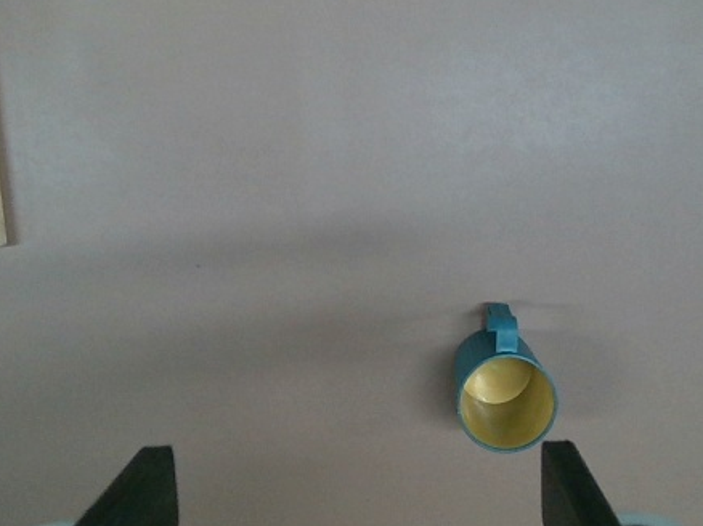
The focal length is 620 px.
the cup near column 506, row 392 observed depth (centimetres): 58.8
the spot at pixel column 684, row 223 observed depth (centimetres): 54.5
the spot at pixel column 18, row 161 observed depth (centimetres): 61.3
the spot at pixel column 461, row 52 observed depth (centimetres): 54.5
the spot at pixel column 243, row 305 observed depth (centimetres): 61.0
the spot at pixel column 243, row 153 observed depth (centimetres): 58.5
